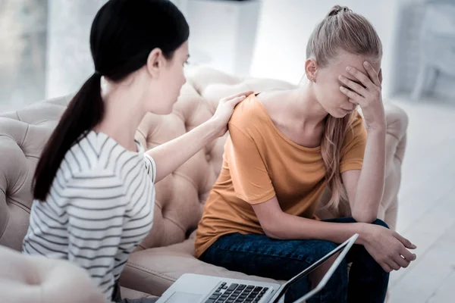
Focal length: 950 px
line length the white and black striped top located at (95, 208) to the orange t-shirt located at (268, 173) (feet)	2
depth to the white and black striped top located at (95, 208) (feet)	6
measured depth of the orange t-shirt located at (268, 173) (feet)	8
